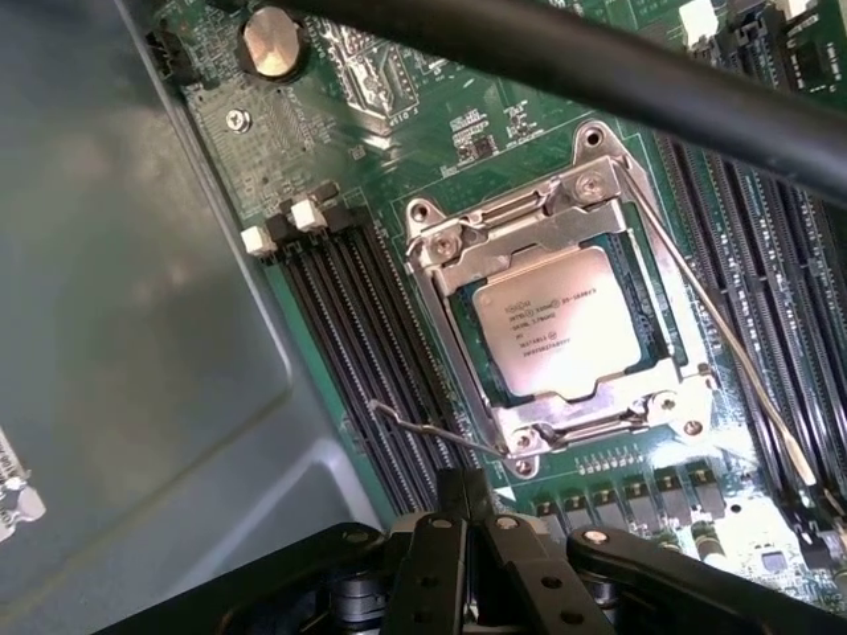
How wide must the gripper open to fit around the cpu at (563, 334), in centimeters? about 4.3 cm
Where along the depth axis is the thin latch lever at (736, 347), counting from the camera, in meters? about 0.151 m
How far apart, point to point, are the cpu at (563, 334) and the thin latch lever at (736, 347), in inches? about 2.0 in
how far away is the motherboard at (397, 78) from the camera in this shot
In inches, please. about 6.2 in
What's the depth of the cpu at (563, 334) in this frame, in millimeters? about 158 mm
